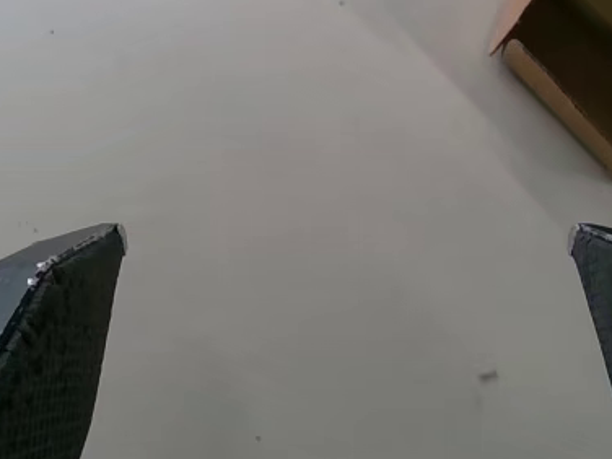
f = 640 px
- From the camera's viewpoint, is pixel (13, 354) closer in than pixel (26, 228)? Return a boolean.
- true
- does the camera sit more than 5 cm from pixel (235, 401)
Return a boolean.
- true
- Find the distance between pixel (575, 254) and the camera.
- 10.1 cm
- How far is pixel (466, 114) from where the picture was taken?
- 20.3 cm
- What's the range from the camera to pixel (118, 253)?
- 9.5 cm
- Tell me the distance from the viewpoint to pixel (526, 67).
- 21.7 cm
